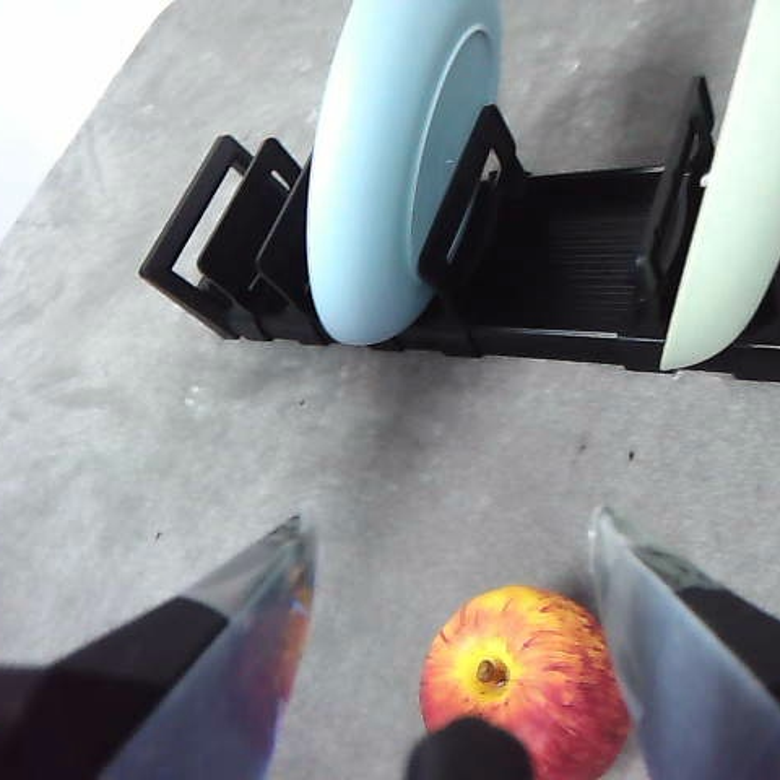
how far is the apple at (525, 673) in front of gripper along the direction its pointing
Measure in inches. Roughly is fine. Answer in a sentence.

The apple at (525, 673) lies ahead of the gripper tips, along the gripper axis, by 3 in.

In the wrist cam view, is the apple at (525, 673) up or down from where the gripper points, and by how much? Measure in inches. Roughly is fine. Answer in a sentence.

The gripper's vertical error to the apple at (525, 673), expressed in its own frame, is 4 in down.

Would you say the apple at (525, 673) is left or right of the gripper? Answer in a sentence.

To bring the tool in line with the apple at (525, 673), nudge it right.

